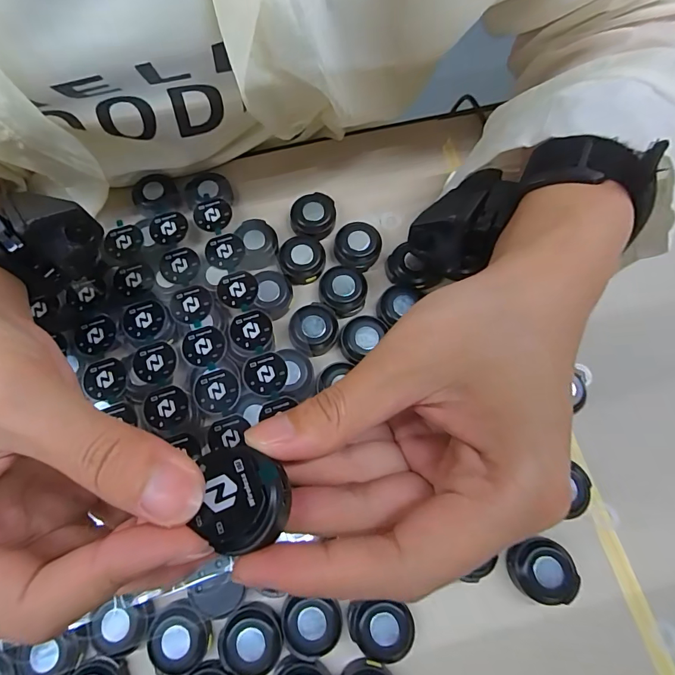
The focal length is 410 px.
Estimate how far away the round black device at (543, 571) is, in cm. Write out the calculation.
Edge pixels: (507, 571), (578, 572)
True size ≈ 3.5 cm
Size in pixels = √((578 - 507)² + (572 - 571)²) = 71 px
Depth = focal length × true size / size in pixels = 410 × 3.5 / 71 = 20.2 cm
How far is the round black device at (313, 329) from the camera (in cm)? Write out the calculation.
Edge pixels: (313, 303), (313, 356)
True size ≈ 3.2 cm
Size in pixels = 356 - 303 = 53 px
Depth = focal length × true size / size in pixels = 410 × 3.2 / 53 = 24.8 cm
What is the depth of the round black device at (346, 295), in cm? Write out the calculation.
Edge pixels: (341, 266), (341, 318)
True size ≈ 3.2 cm
Size in pixels = 318 - 266 = 52 px
Depth = focal length × true size / size in pixels = 410 × 3.2 / 52 = 25.2 cm
